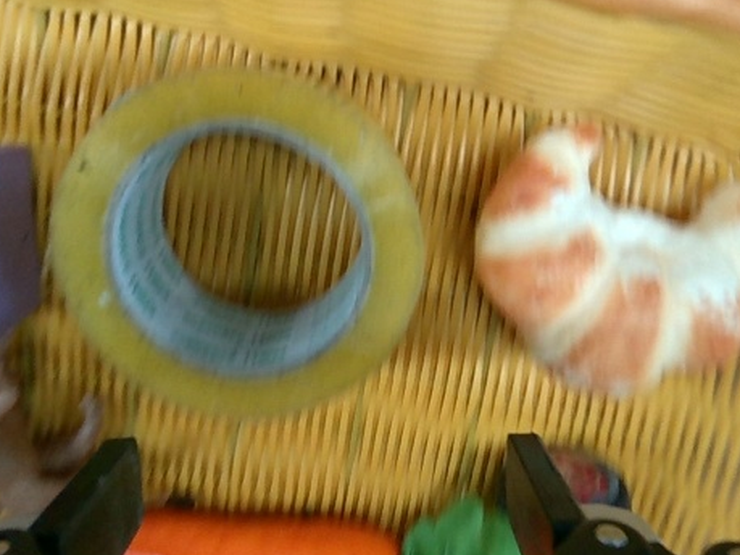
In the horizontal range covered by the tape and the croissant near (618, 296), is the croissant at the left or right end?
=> right
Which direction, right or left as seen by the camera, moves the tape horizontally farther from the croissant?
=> left
